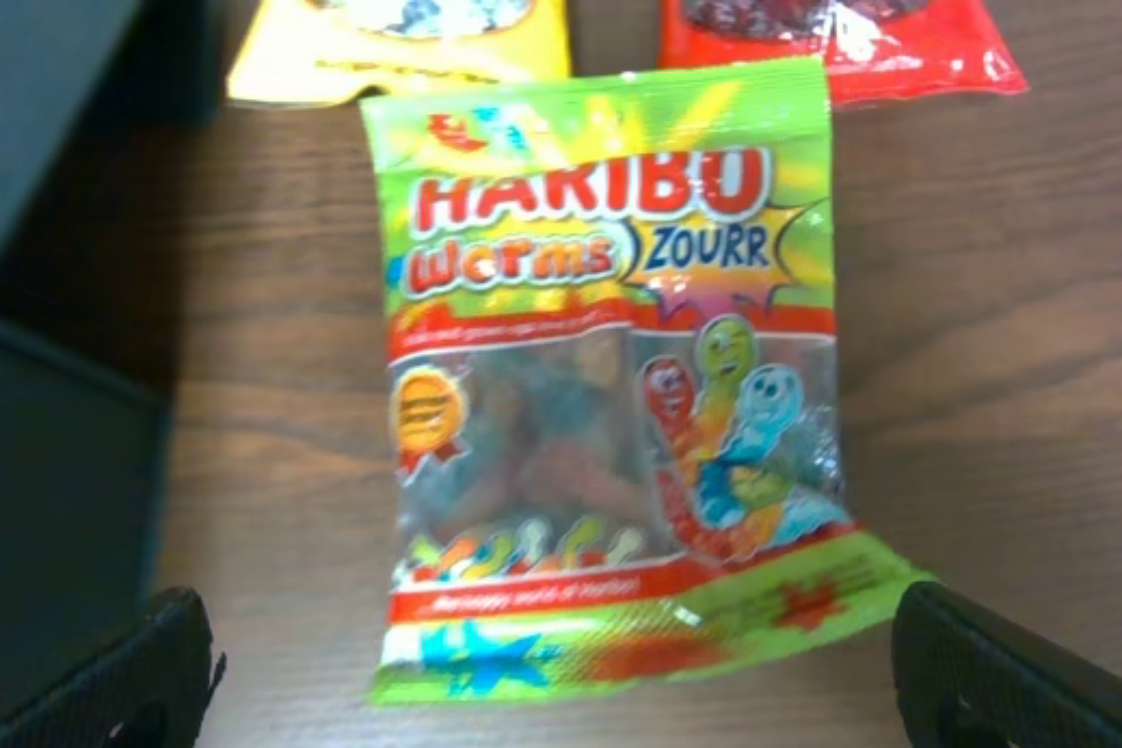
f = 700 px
the Haribo packet near <636, 548> measured width - 5.1 in
depth reading for the Haribo packet near <636, 548> - 7.2 in
